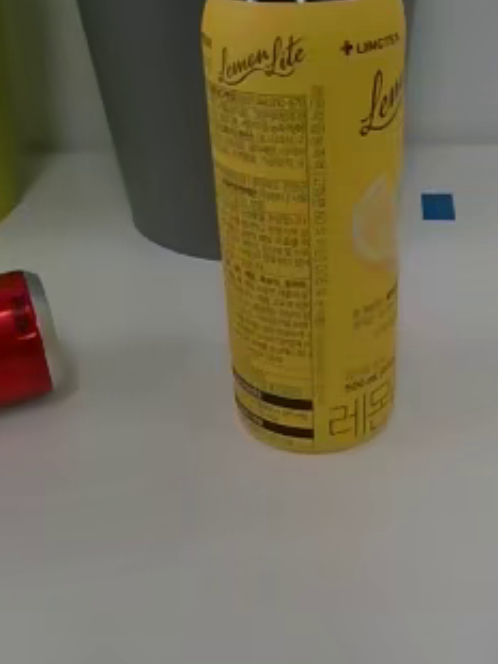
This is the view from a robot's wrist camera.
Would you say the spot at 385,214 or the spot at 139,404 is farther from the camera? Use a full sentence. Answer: Of the spot at 385,214 and the spot at 139,404, the more remote from the camera is the spot at 139,404.
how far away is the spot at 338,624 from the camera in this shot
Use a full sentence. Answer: The estimated depth of the spot at 338,624 from the camera is 25 cm.
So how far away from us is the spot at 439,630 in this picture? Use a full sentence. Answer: The spot at 439,630 appears at a camera distance of 25 cm.
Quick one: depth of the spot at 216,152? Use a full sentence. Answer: Looking through the camera, the spot at 216,152 is about 27 cm away.
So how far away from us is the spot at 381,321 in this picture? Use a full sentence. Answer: Looking through the camera, the spot at 381,321 is about 29 cm away.
